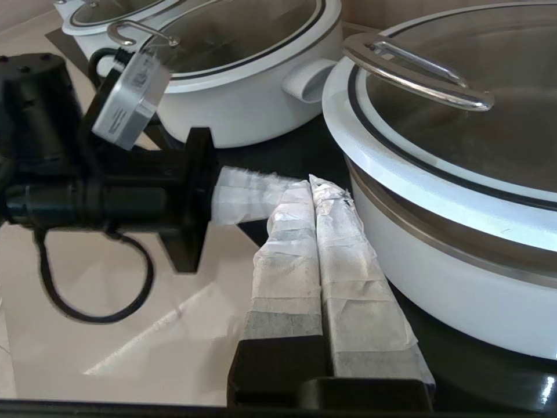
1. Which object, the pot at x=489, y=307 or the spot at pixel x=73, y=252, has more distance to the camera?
The spot at pixel x=73, y=252.
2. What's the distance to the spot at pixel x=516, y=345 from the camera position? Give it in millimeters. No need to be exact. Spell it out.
Two hundred fifty-one millimetres.
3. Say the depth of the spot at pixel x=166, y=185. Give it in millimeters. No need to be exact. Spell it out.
Two hundred fifty-one millimetres.
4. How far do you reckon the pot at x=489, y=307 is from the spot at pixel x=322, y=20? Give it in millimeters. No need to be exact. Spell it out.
Four hundred four millimetres.
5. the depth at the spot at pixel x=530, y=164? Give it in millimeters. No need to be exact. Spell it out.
Three hundred sixty-seven millimetres.
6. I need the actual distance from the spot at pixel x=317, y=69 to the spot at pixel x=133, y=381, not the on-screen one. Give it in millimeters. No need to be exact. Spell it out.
Three hundred eighty-seven millimetres.
